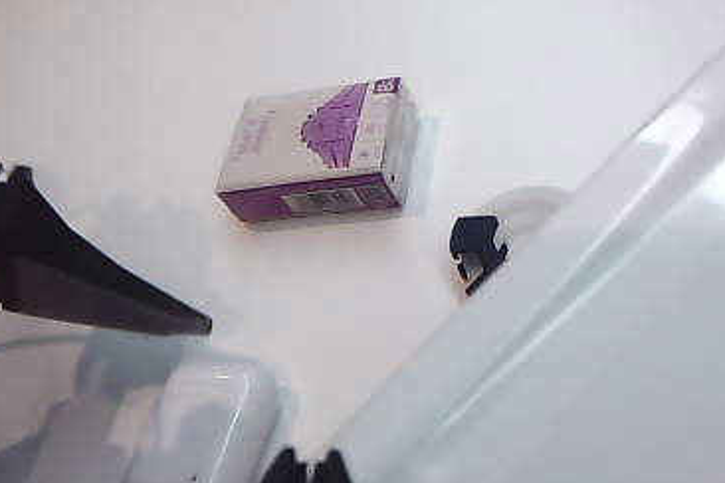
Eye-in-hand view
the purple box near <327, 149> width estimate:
5.3 centimetres
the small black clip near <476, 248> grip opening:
1.7 centimetres
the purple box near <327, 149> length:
7.7 centimetres
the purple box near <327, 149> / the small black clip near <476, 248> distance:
7.7 centimetres
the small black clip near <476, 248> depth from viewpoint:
31.1 centimetres
